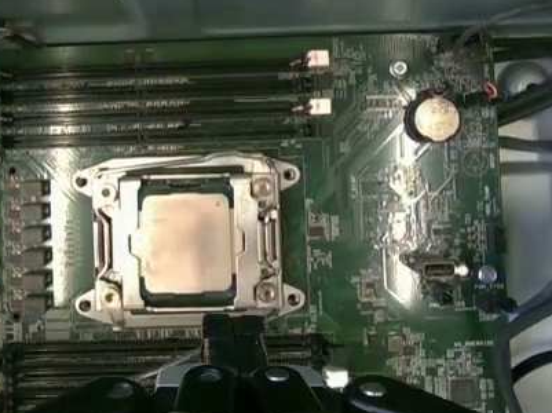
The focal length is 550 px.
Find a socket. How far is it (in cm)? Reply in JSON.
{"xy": [112, 255], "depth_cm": 24.3}
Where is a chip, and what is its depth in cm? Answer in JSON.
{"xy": [190, 242], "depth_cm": 23.9}
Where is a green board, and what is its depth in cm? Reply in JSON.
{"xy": [380, 208], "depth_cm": 24.7}
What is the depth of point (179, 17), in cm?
21.7
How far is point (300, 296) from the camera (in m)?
0.244
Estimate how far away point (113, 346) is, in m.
0.243
